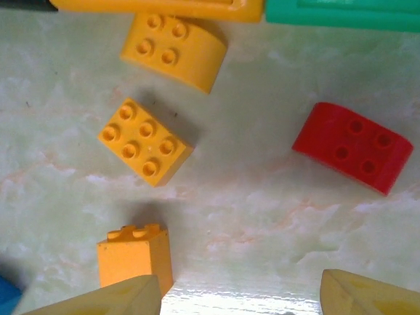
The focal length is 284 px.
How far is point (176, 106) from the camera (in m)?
0.185
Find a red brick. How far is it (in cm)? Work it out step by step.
Pixel: (352, 146)
Endpoints: (305, 122), (401, 169)
Apparent size = √((401 − 305)² + (169 − 122)²) = 107 px
Real size ≈ 6.0 cm
Distance from the camera = focal length × real size / apparent size = 284 × 6.0 / 107 = 15.9 cm
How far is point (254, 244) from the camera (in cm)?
18.1
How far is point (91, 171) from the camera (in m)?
0.192
